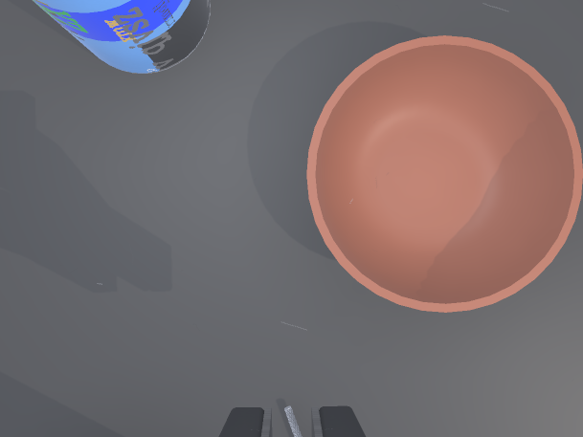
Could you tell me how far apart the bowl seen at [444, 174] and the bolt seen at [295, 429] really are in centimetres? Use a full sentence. The bolt seen at [295, 429] lies at a distance from the bowl seen at [444, 174] of about 11.6cm.
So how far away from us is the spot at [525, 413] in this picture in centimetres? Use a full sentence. Looking through the camera, the spot at [525, 413] is about 20.7cm away.
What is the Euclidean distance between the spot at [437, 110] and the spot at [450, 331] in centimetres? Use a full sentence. The actual distance between the spot at [437, 110] and the spot at [450, 331] is close to 8.8cm.
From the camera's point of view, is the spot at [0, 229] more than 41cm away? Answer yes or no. no
